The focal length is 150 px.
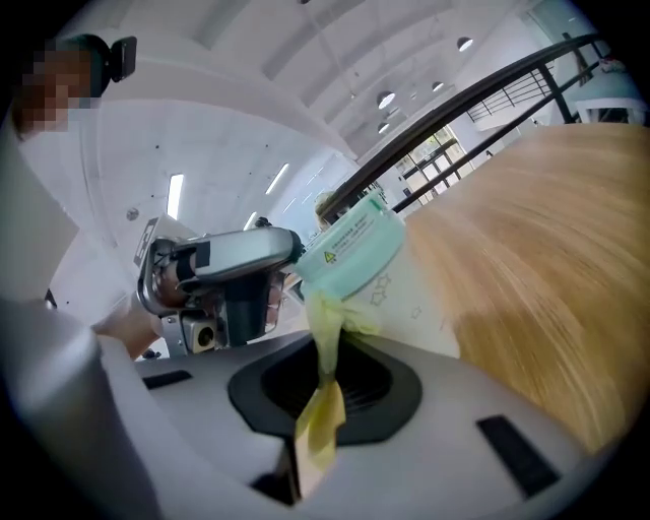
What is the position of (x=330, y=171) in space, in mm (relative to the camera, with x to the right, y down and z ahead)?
(-20, -2882, 4729)

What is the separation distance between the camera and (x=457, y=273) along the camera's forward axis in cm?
20.4

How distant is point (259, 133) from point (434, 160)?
5729 millimetres

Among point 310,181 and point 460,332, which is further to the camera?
point 310,181

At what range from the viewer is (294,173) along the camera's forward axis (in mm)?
4784

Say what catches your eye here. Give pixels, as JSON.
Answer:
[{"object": "container", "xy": [397, 273]}, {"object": "yellow cloth", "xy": [323, 406]}]

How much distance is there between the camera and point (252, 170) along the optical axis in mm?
3923

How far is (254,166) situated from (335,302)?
5.142 m

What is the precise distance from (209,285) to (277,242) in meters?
0.065

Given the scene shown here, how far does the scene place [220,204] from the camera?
3.988 metres

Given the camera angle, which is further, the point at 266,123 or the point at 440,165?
the point at 440,165

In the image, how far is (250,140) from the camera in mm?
2907

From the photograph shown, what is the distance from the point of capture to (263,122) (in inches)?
106.50

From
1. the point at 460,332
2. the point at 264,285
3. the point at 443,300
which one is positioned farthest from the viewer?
the point at 443,300

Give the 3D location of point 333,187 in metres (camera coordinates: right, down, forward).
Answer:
(0.082, -2.344, 4.868)

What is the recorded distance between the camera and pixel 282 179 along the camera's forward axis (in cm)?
490.1

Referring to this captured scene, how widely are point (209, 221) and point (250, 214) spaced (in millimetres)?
1643

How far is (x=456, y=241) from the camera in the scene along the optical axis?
25.2 cm
